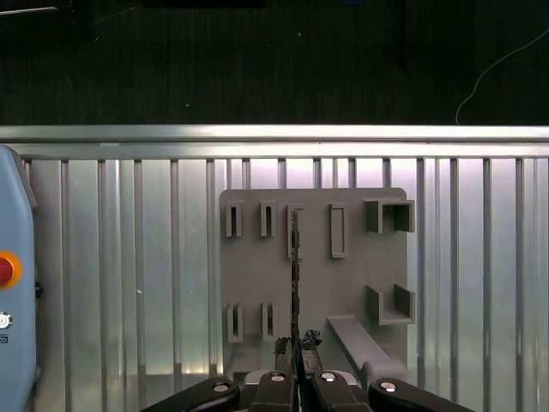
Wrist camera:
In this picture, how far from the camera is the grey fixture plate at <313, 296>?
37.3 cm

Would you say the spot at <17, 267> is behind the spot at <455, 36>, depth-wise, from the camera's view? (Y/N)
N

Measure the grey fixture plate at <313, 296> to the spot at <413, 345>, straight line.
13.2 cm

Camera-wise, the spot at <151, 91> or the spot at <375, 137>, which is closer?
the spot at <375, 137>

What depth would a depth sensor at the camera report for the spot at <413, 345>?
38.7 cm

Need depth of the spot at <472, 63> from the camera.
126.6 cm

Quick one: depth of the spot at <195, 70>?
119.3 cm

